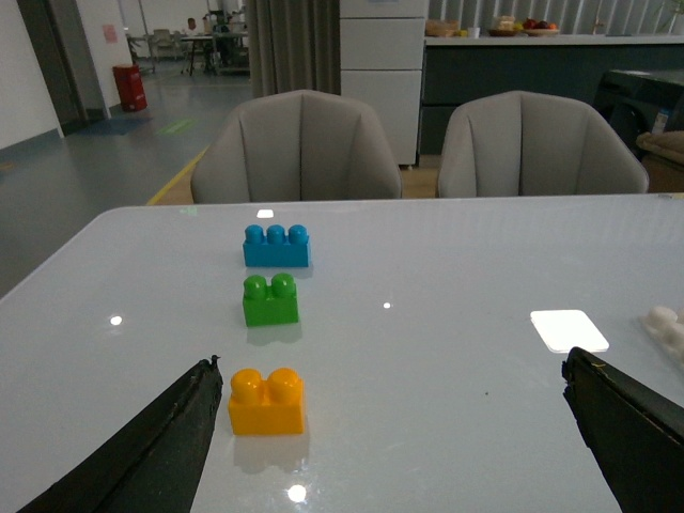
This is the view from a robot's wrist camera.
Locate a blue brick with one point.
x=276, y=245
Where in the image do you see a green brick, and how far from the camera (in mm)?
x=269, y=299, 499 mm
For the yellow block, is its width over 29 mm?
Yes.
